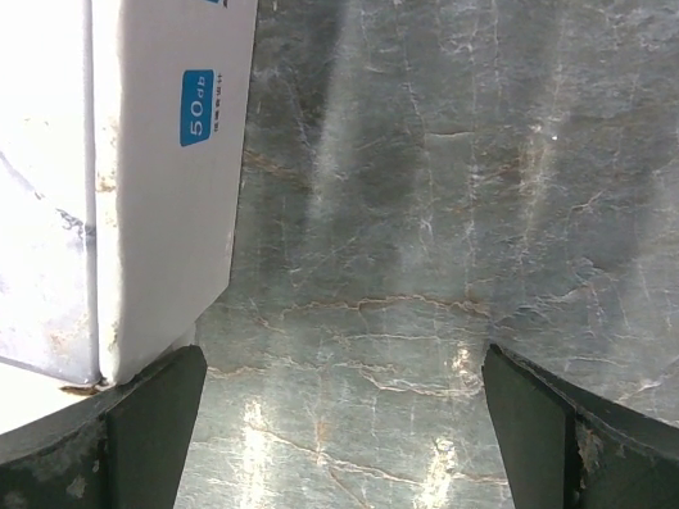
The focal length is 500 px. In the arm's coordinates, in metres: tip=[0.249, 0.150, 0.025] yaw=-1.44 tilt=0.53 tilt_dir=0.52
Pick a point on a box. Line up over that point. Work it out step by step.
Box: pixel (93, 94)
Going straight down, the gripper lands at: (353, 335)
Error right in the picture ≈ -0.032 m
Error up in the picture ≈ 0.074 m
Picture right, in the arm's axes = (cos(yaw), sin(yaw)) = (cos(-1.44), sin(-1.44)) = (0.130, -0.991)
Picture up, in the arm's axes = (-sin(yaw), cos(yaw)) = (0.991, 0.130)
Move = error right · picture right + error up · picture up = -0.032 · (0.130, -0.991) + 0.074 · (0.991, 0.130) = (0.069, 0.041) m
Goal = tip + move = (0.249, 0.150) + (0.069, 0.041) = (0.318, 0.191) m
Length of the move = √(0.069² + 0.041²) = 0.080 m
Already lined up (within 0.02 m)? 0.080 ≥ 0.02, so no
